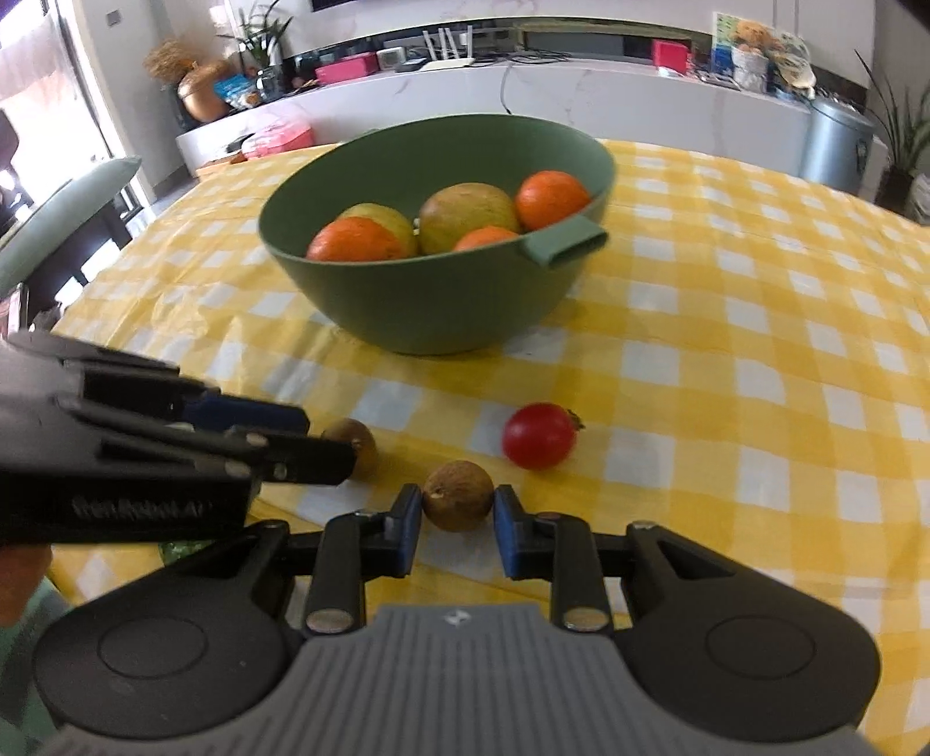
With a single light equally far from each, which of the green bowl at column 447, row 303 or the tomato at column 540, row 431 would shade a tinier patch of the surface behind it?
the tomato
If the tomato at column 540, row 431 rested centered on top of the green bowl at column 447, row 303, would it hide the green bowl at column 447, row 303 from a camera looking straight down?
no
